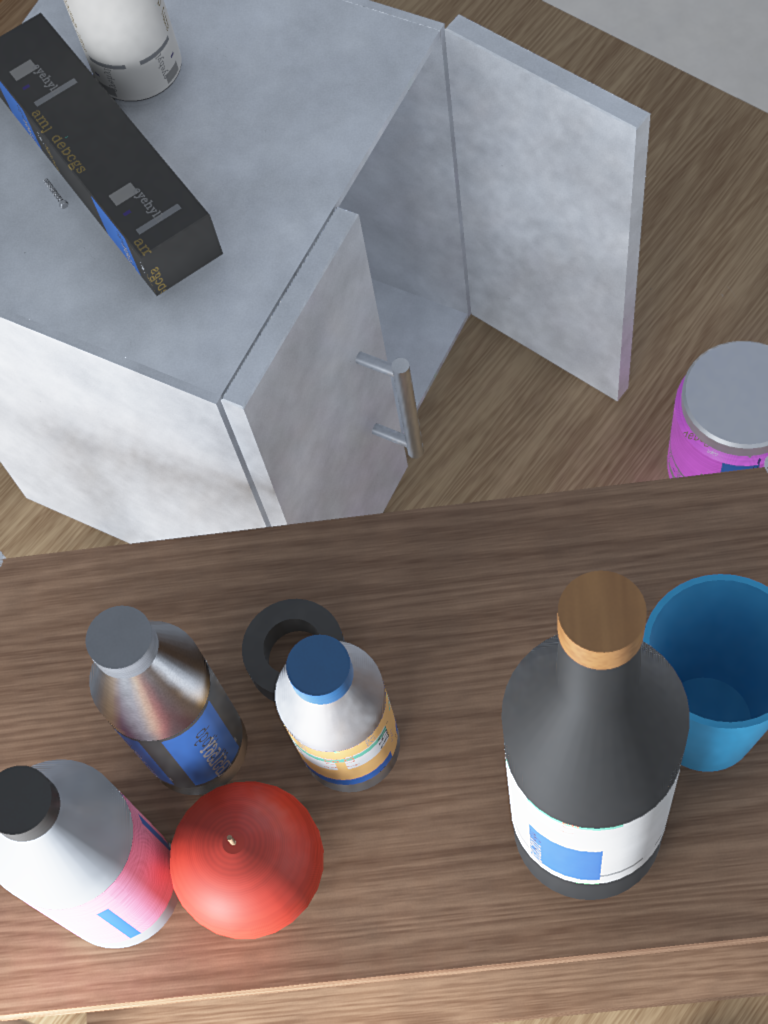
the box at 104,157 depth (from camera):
85 cm
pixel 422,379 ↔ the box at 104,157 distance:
38 cm
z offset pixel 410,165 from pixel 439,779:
24 cm
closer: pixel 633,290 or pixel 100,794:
pixel 100,794
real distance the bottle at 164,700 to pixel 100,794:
5 cm
